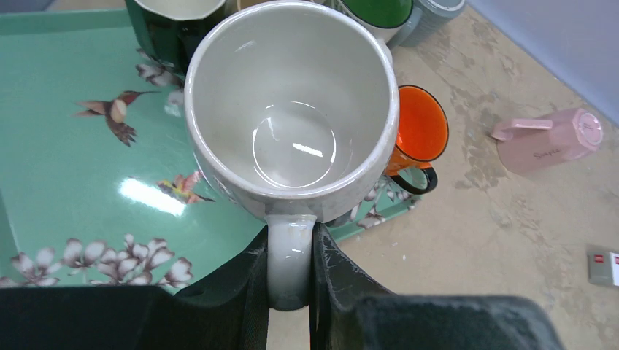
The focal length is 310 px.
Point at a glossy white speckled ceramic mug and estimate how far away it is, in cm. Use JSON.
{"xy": [293, 102], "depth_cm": 16.0}
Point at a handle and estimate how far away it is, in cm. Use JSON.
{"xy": [289, 257], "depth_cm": 10.6}
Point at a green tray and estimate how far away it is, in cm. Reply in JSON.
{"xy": [101, 226], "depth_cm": 29.1}
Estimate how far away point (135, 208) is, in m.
0.304
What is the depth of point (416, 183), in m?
0.367
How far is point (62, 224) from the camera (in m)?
0.281
